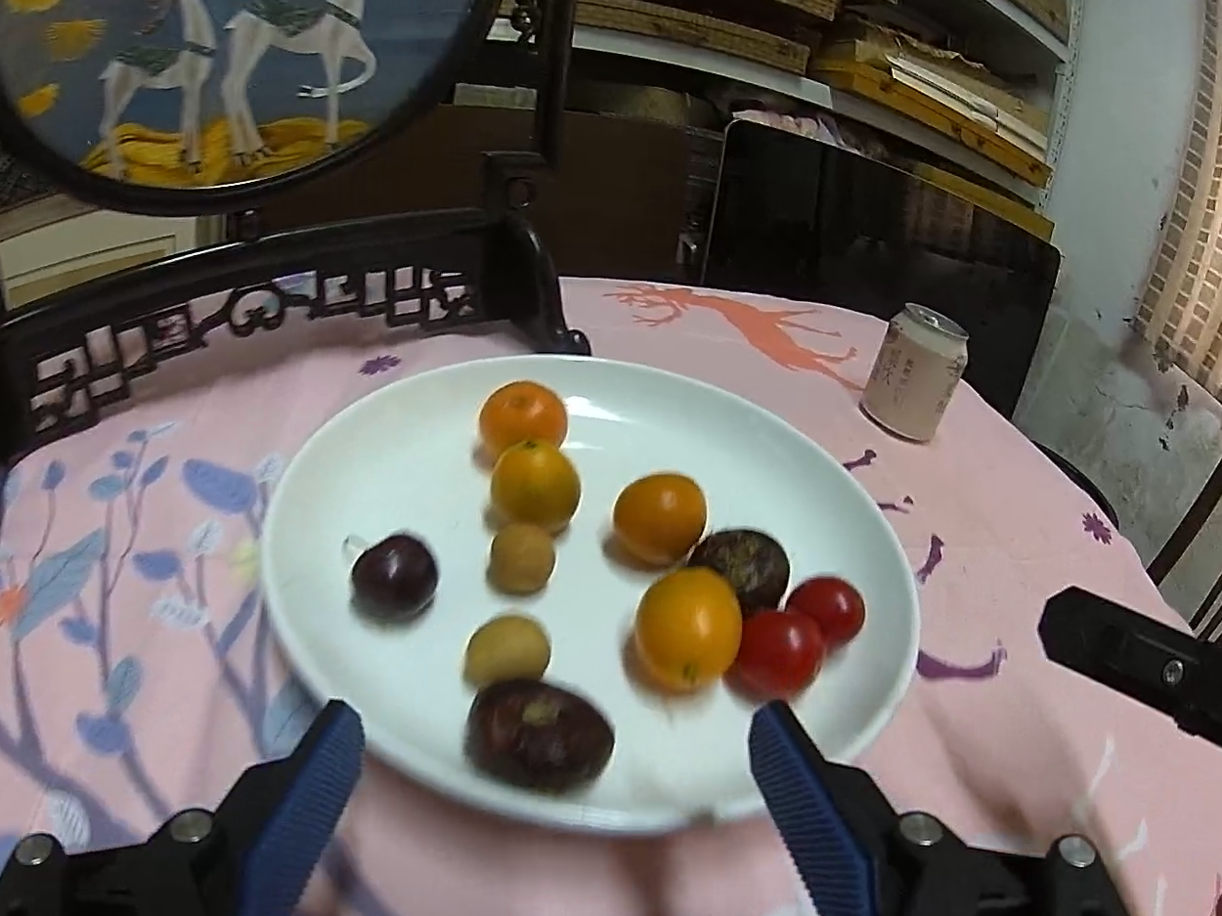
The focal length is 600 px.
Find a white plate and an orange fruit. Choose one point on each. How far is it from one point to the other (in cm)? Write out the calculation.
White plate: at (393, 465), depth ≈ 26.4 cm
Orange fruit: at (686, 620), depth ≈ 18.4 cm
Offset across the image ≈ 12.8 cm
Depth offset = 26.4 − 18.4 = 8.0 cm
Distance = √(offset across the image² + depth offset²) = √(12.8² + 8.0²) = 15.1 cm
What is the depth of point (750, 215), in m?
0.92
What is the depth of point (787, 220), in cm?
92.1
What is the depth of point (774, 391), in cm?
39.8
